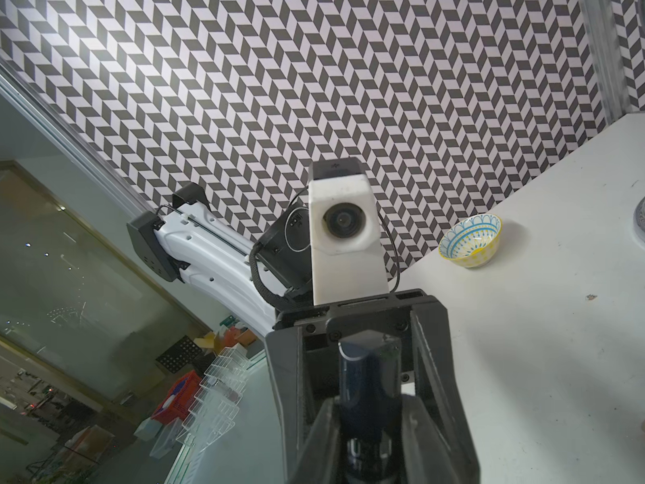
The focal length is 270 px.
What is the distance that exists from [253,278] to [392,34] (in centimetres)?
50.1

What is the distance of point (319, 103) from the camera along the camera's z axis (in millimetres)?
560

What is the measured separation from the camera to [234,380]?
0.739 m

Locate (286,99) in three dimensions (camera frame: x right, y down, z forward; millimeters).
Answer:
(-66, -263, 560)

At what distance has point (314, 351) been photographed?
142 millimetres

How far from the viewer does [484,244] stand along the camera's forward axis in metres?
0.506

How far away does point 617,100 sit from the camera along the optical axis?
1.725 ft

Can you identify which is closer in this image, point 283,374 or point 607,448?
point 283,374

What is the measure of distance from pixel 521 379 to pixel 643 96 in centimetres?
64.3

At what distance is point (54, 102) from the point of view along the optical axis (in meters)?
0.586

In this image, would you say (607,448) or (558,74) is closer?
(607,448)

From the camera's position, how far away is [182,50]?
53.6cm

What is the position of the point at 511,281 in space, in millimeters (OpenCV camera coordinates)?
(309, 59, 403)

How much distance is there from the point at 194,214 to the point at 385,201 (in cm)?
42.1

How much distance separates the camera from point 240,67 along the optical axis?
0.542 meters

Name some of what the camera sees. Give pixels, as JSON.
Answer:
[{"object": "glossy black lipstick", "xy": [366, 385]}]

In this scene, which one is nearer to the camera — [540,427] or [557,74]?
[540,427]

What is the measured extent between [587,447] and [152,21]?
0.809 metres
